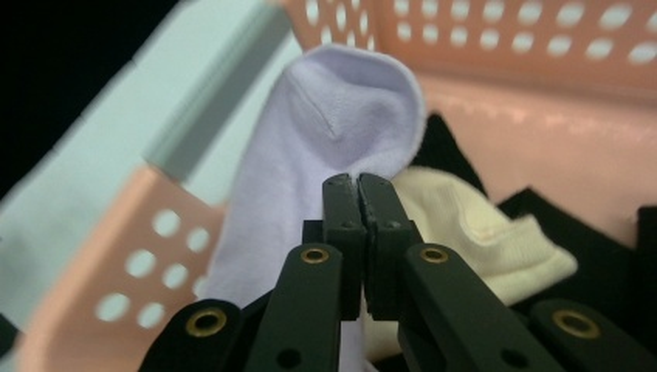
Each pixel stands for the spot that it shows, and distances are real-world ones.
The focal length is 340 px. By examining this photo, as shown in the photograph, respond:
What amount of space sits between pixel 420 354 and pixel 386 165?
0.07 metres

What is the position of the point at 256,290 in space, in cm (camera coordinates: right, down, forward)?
(-2.7, 4.0, 12.8)

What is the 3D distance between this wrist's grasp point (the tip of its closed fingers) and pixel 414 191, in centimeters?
3.1

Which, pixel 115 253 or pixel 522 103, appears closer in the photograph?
pixel 115 253

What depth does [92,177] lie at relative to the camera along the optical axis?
244 millimetres

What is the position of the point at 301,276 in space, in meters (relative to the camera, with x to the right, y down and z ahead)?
(-0.005, 0.017, 0.066)

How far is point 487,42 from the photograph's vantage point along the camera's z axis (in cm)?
16.4

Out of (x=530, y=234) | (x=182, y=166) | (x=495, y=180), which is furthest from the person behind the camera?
(x=495, y=180)

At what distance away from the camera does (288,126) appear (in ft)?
0.44

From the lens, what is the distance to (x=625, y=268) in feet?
0.37

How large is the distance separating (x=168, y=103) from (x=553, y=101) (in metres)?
0.25

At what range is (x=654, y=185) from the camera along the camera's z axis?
0.13 meters

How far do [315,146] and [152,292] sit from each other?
8.0cm

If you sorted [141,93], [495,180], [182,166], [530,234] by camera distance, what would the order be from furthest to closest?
[141,93] → [495,180] → [182,166] → [530,234]

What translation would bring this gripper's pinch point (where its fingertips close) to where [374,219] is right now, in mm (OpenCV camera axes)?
(3, 0, -29)

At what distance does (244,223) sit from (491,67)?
0.15 m

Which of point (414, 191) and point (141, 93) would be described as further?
point (141, 93)

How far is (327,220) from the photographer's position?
0.08 metres

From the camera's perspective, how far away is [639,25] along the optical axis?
0.421 feet

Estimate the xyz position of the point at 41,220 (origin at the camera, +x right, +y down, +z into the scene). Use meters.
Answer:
(-0.208, 0.025, 0.243)

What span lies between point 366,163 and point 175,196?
0.07 m

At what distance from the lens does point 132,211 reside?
4.19 inches

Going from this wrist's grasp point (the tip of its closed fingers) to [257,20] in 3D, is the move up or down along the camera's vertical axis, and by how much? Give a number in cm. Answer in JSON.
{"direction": "up", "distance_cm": 7.1}

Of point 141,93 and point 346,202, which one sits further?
point 141,93

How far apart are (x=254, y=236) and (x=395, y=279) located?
0.219ft

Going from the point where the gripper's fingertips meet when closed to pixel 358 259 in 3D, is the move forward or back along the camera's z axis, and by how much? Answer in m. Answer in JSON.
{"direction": "back", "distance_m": 0.031}

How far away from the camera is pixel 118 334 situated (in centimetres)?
11.3
